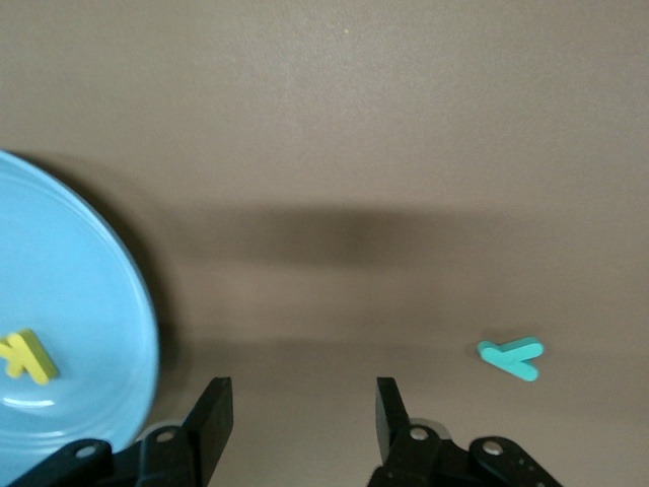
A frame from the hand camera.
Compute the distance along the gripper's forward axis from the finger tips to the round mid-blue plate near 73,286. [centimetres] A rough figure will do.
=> 5 centimetres or so.
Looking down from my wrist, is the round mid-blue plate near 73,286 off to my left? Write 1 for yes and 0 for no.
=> 1
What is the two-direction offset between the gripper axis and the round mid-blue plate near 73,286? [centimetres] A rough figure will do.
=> Move 13 centimetres left and 4 centimetres up.
